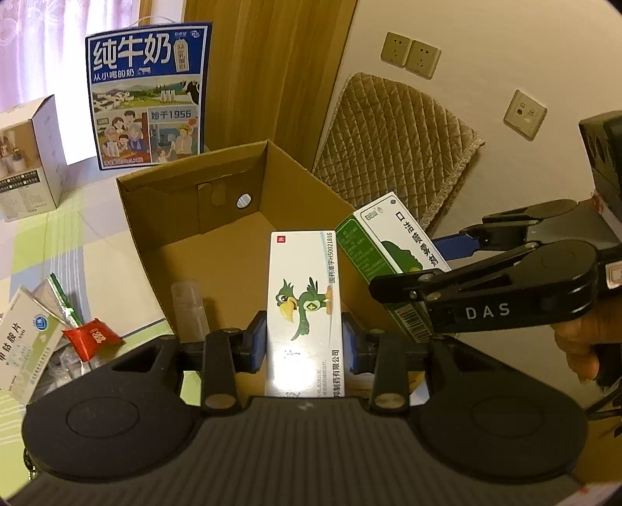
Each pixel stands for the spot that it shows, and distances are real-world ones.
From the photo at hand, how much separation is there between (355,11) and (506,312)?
35.39 inches

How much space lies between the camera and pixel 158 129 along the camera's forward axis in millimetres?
446

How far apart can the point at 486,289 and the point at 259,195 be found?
0.38 metres

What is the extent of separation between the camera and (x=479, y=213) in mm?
626

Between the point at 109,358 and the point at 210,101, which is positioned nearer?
the point at 109,358

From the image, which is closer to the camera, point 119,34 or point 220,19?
point 119,34

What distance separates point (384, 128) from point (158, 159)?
21.16 inches

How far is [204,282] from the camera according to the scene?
347 mm

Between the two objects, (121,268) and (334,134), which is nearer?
(121,268)

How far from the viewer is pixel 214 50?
509 millimetres

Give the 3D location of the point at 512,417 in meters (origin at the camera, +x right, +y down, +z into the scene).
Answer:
(0.045, 0.037, 0.043)

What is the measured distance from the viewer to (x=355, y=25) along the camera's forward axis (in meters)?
0.66

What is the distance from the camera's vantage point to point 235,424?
5.1 cm

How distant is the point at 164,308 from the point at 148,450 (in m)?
0.31

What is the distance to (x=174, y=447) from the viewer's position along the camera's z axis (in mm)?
41

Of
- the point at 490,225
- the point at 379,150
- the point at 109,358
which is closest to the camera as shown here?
the point at 490,225

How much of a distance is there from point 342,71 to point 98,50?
68.6cm

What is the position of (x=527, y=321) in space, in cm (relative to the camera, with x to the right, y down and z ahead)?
(8.8, 2.9, 8.9)

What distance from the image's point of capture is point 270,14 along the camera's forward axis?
0.52 meters

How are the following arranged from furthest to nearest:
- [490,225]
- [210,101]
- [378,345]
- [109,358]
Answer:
1. [210,101]
2. [109,358]
3. [490,225]
4. [378,345]

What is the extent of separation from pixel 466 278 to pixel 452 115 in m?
0.58

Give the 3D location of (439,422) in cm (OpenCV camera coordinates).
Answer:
(2.8, 3.6, 4.8)

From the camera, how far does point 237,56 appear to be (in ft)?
1.82
